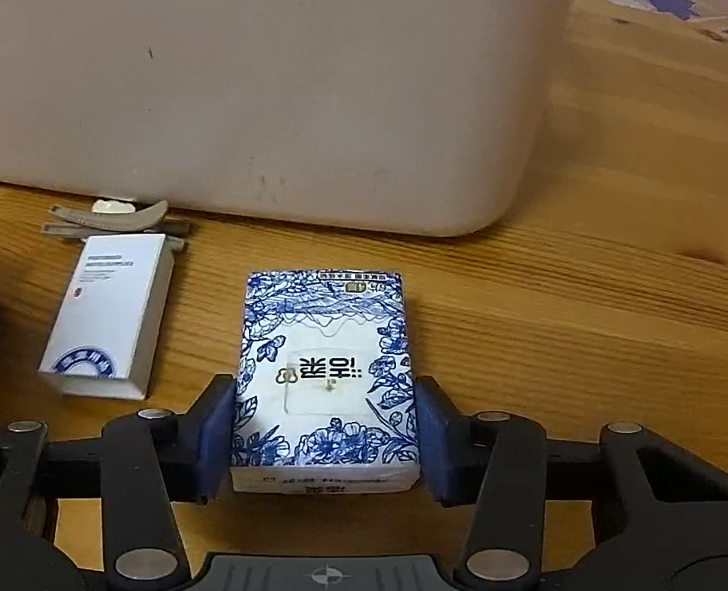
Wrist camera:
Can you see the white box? yep
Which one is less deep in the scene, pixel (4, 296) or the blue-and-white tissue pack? the blue-and-white tissue pack
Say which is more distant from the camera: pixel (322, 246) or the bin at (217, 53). pixel (322, 246)
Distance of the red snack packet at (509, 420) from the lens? I can't answer that: there isn't a red snack packet in the photo.
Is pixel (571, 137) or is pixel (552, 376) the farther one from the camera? pixel (571, 137)
